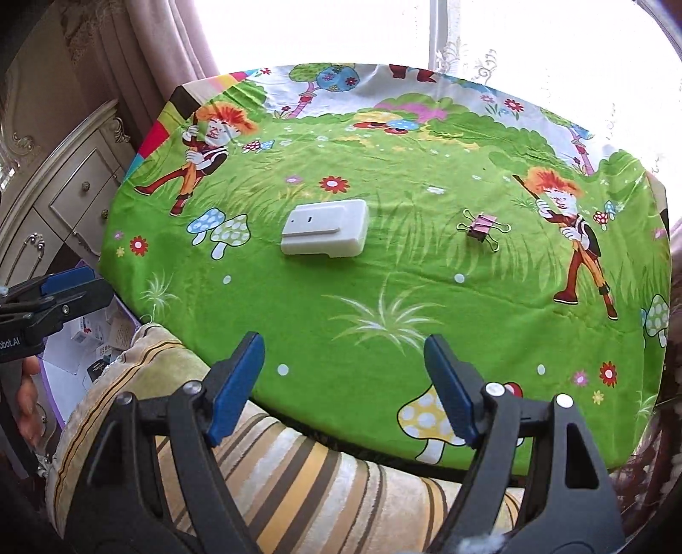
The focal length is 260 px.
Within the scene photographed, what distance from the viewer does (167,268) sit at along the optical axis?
268 mm

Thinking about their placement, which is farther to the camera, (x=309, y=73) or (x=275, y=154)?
(x=309, y=73)

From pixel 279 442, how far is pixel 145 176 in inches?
17.08

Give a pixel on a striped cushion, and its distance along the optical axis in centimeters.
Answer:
(299, 482), 11.4 centimeters

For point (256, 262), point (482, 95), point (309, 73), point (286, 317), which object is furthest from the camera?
point (309, 73)

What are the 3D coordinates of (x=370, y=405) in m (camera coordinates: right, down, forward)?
(0.019, 0.108, 0.180)

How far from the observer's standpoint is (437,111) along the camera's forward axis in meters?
0.418

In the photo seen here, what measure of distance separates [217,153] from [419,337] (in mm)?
431

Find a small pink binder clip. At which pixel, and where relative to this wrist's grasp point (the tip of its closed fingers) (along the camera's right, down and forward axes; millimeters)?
[481,227], offset (137, -74, 108)

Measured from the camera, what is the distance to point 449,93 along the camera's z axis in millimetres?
422

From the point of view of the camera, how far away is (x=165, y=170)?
0.348 meters

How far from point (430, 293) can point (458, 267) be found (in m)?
0.041

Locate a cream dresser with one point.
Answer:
(64, 200)

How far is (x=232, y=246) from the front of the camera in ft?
0.904

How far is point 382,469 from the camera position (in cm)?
14.2

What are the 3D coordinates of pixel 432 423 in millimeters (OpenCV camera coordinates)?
(67, 122, 165)

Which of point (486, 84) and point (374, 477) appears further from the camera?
point (486, 84)

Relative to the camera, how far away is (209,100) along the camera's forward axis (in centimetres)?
39.0

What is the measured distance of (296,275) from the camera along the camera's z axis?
24.9 cm

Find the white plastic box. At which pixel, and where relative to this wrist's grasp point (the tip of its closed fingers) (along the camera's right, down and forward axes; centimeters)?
(326, 230), offset (-1.9, -6.8, 11.5)

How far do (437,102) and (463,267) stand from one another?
385 mm
